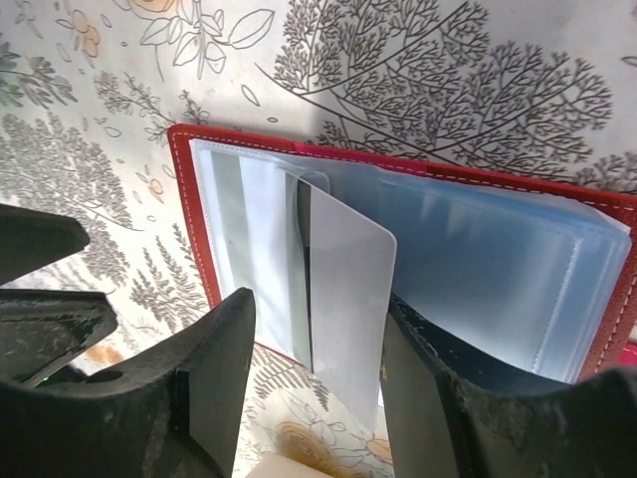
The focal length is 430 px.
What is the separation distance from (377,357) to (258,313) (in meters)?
0.067

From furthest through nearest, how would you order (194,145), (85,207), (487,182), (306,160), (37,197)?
(37,197)
(85,207)
(194,145)
(306,160)
(487,182)

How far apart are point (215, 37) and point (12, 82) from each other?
0.496ft

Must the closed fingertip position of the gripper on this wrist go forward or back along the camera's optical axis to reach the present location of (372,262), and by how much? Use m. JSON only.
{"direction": "back", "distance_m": 0.028}

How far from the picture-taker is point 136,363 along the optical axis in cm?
8.2

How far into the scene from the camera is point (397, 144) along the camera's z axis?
12.5 centimetres

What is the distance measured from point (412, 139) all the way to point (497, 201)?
0.029 meters

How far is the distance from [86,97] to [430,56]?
0.160 meters

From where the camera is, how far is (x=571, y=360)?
0.116m

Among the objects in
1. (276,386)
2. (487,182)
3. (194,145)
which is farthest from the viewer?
(276,386)

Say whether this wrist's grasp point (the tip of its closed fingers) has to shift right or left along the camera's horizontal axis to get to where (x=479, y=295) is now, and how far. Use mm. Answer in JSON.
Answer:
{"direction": "right", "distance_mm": 49}

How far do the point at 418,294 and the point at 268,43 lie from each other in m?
0.091

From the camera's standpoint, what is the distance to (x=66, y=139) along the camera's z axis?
0.723 ft

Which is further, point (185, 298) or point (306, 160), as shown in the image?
point (185, 298)

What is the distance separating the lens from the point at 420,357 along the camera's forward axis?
3.36 inches

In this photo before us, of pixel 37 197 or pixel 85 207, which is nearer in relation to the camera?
pixel 85 207

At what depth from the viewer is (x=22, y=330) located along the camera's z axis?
118 millimetres

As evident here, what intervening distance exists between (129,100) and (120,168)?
3.9 centimetres

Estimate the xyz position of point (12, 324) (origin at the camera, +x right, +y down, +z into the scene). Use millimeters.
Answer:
(-84, 23, 115)

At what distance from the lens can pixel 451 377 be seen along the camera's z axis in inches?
2.83

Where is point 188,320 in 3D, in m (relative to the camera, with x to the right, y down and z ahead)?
(-0.072, 0.045, 0.238)

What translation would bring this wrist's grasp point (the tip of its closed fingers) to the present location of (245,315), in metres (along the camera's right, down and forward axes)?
(-0.020, 0.003, -0.020)

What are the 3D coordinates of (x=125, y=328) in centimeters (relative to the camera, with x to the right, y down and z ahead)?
(-13.1, 6.1, 29.1)

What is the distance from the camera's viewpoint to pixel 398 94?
11.9cm

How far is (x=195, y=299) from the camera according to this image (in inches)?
8.84

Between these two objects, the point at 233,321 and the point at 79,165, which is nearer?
the point at 233,321

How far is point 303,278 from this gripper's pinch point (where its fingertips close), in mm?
8
